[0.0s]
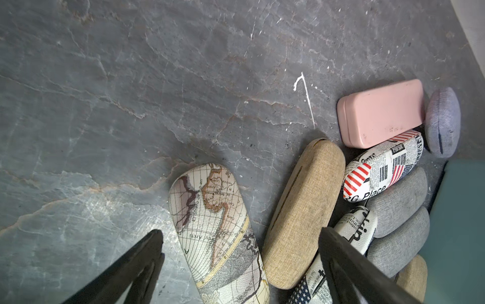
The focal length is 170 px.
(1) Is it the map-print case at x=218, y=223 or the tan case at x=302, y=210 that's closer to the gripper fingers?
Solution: Looks like the map-print case.
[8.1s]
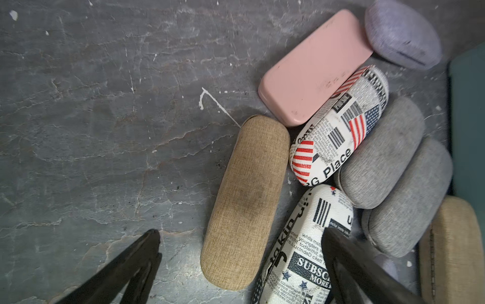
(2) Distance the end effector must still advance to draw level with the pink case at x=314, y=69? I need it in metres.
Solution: About 0.155 m along the axis.
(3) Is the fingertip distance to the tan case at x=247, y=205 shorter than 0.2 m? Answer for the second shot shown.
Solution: Yes.
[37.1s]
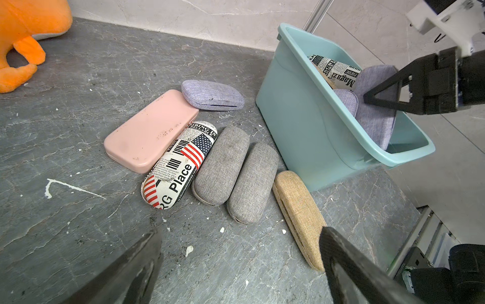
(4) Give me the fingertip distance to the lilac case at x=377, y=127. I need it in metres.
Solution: 0.277 m in a straight line.
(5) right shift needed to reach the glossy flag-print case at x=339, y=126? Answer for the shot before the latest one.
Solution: Yes.
